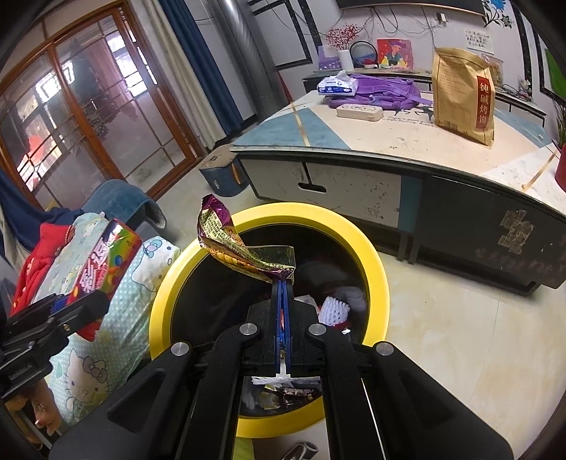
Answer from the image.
- I want to know how far point (255, 345) is from the camera. Use a full sentence.
- The camera sees point (255, 345) at a depth of 0.07 m.
- What's the 3D distance point (169, 105) to point (255, 69)? Use a full sentence.
- Between point (169, 105) and point (255, 69), the distance is 0.93 m.
- In terms of depth, which comes first from the camera: point (208, 203) or point (169, 105)? Use a full sentence.
- Looking at point (208, 203) and point (169, 105), what sits nearer the lens is point (208, 203).
- Compute the depth of point (255, 69) in camera coordinates. Use a full sentence.
- The distance between the lens and point (255, 69) is 1.69 m.
- is the camera less than 3 m away from point (238, 199)
Return a boolean.
- true
- Camera distance of point (338, 262)? Use a full sentence.
- Along the camera's viewing axis, point (338, 262) is 0.26 m out.
- Depth estimate for point (206, 74), please. Use a full sentence.
- The camera sees point (206, 74) at a depth of 1.54 m.
- How far from point (208, 203) is point (238, 199)? Use a full sentence.
- From point (238, 199) to point (208, 203) it is 1.20 m.
